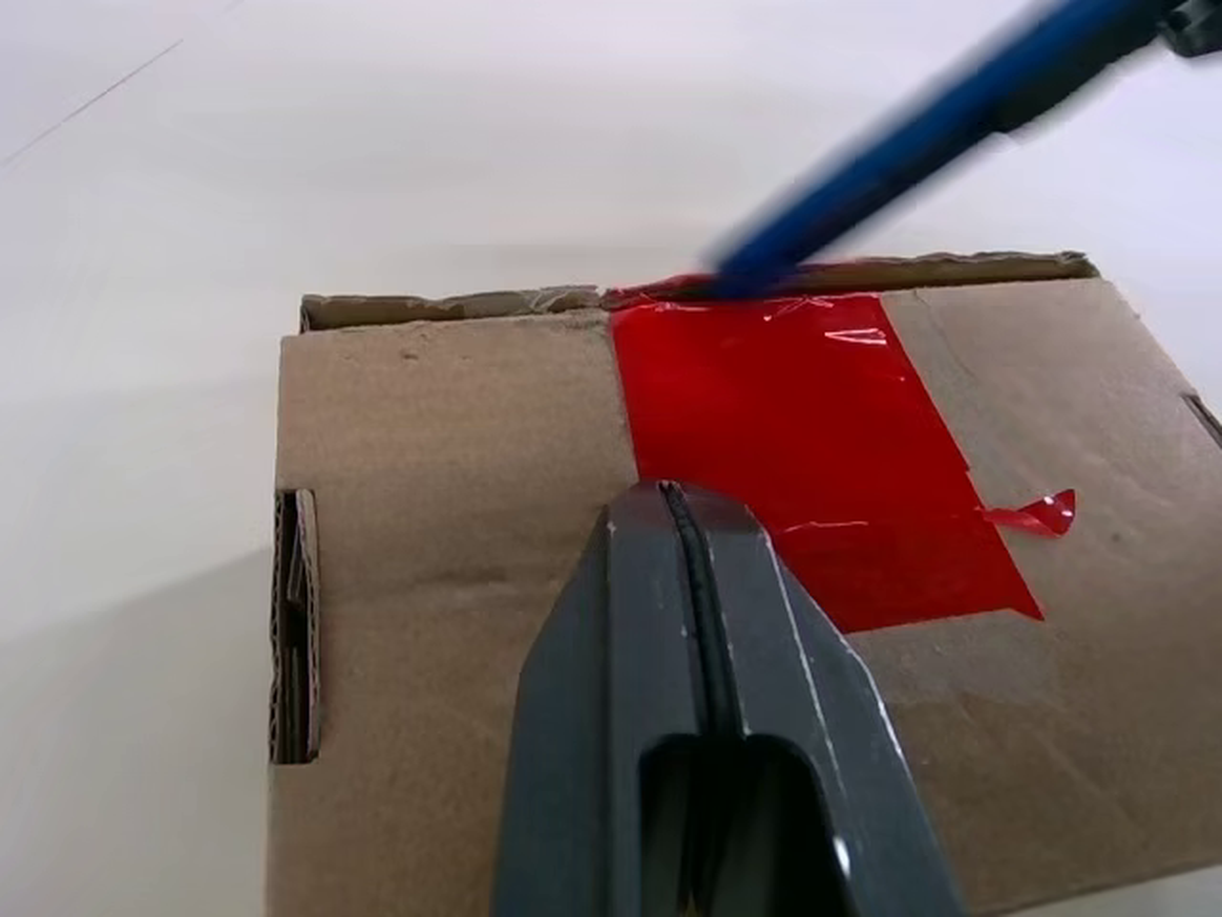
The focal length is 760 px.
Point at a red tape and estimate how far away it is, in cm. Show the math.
Pixel: (812, 449)
Opposite edges: (651, 304), (1028, 591)
Apparent span = √((1028 - 651)² + (591 - 304)²) = 474 px
Real span ≈ 7.1 cm
Distance = focal length × real span / apparent span = 760 × 7.1 / 474 = 11.4 cm
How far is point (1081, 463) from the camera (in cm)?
11.9
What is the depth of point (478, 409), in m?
0.112
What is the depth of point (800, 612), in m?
0.071
